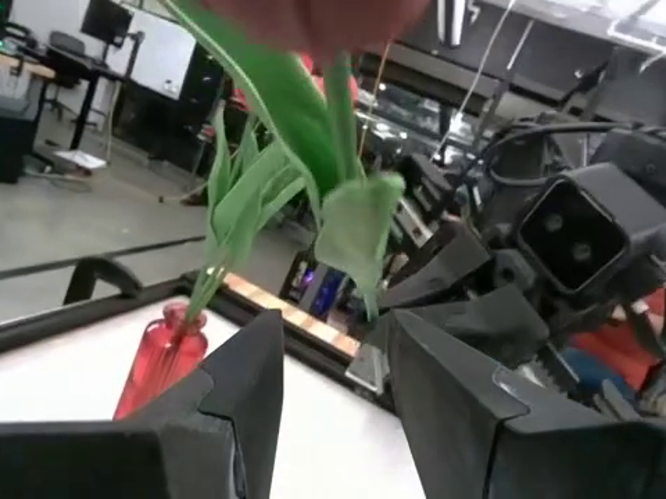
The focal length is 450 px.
Input: Is point (522, 63) located more distant from the camera compared to point (86, 81)?
Output: yes
Input: Judge whether point (35, 183) lies more than 2 meters away from the camera.
Output: yes
Input: Tell me how far into the scene point (28, 320) sits, measured from the camera. A rough figure will do.
Output: about 0.4 meters
Input: Say the depth of point (278, 466). A rough figure will do.
Output: about 0.4 meters
